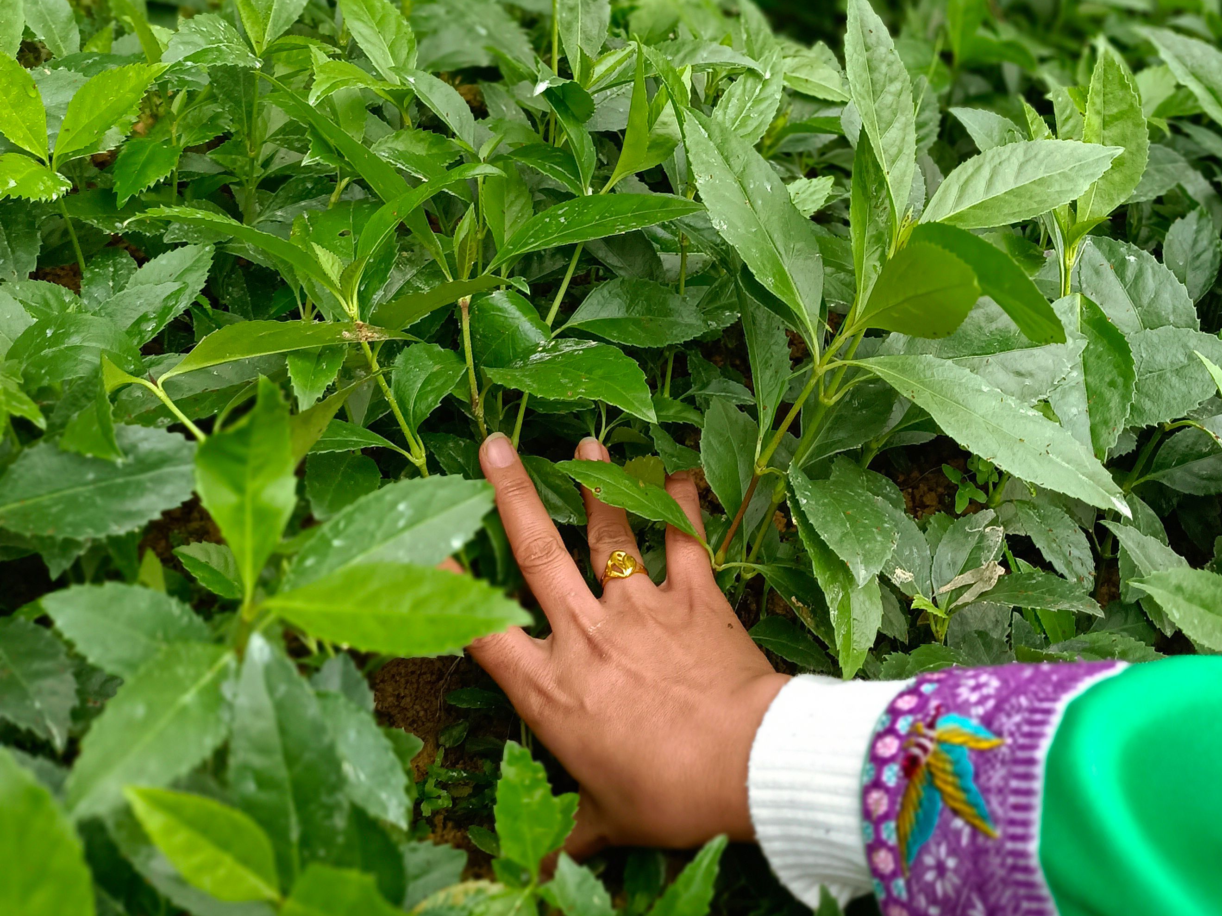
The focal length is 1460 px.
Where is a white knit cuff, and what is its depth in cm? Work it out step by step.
Location: (816, 783)
Endpoints: (805, 901), (825, 679)
Size in pixels = √((825 − 805)² + (901 − 679)²) = 223 px
Actual size ≈ 8.6 cm
Distance from the camera = focal length × actual size / size in pixels = 1460 × 8.6 / 223 = 56.3 cm
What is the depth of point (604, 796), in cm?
58.2
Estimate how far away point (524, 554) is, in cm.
61.6
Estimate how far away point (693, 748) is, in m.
0.583
